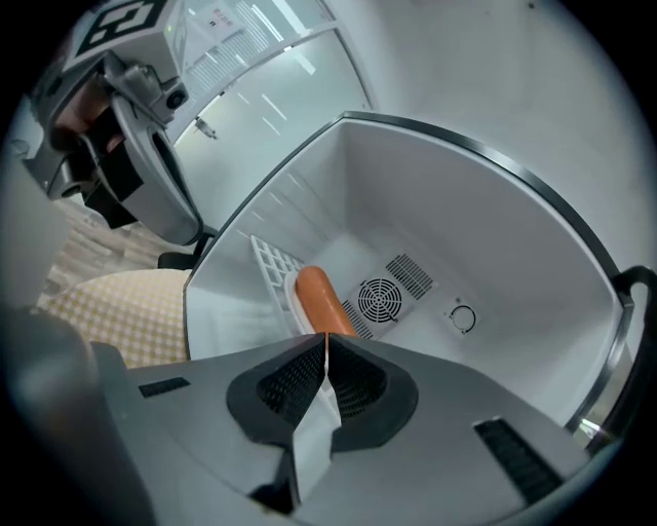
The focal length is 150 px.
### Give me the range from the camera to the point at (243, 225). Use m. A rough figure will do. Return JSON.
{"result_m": 0.22}

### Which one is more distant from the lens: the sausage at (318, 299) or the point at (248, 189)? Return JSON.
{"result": "point at (248, 189)"}

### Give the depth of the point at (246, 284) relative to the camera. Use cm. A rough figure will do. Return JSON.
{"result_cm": 31}

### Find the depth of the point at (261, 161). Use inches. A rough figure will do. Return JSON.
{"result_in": 43}

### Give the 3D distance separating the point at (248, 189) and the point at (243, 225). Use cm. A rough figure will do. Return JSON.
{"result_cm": 125}

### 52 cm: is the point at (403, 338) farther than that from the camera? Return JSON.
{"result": false}

